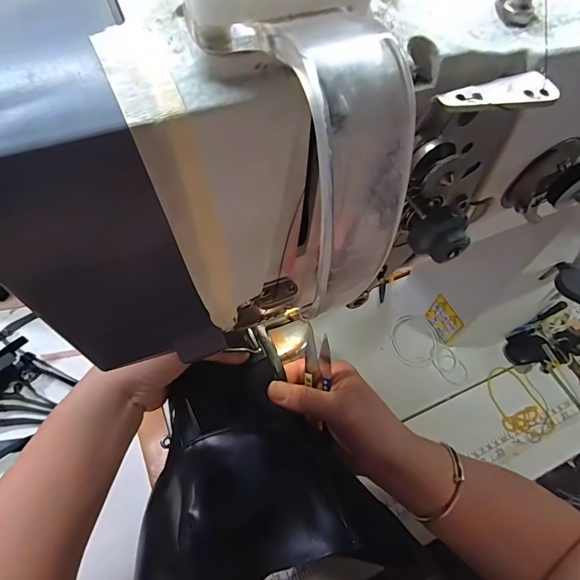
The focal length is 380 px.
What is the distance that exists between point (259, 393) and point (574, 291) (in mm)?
277

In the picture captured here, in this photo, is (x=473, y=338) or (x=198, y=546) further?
(x=473, y=338)

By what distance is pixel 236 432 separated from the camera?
10.43 inches

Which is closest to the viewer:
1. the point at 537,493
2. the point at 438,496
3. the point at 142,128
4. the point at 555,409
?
the point at 142,128

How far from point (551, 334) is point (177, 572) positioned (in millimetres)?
518

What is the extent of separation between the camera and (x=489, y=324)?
0.528 metres

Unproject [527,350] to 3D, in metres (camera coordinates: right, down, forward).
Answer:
(0.313, 0.079, 0.500)

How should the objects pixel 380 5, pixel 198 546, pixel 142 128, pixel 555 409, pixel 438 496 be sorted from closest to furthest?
pixel 142 128 < pixel 380 5 < pixel 198 546 < pixel 438 496 < pixel 555 409

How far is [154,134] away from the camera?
0.096 m

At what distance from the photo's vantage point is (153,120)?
0.094 m

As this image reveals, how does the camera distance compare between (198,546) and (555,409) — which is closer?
(198,546)

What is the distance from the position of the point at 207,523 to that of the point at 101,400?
0.343 ft

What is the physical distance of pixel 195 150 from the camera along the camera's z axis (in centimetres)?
10.3

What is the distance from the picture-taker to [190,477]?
9.84 inches

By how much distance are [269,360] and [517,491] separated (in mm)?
242

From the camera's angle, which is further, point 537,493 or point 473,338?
point 473,338

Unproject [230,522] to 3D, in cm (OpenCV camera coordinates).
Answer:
(-3.5, 13.8, 22.5)

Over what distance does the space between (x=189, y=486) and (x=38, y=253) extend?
0.612 feet

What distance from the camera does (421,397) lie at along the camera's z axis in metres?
0.492

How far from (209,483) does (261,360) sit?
0.316 feet

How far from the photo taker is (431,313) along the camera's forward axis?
1.698ft

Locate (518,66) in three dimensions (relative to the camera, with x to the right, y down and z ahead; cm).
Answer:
(7.7, -7.6, 12.8)

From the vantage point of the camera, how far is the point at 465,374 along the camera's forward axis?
491 millimetres
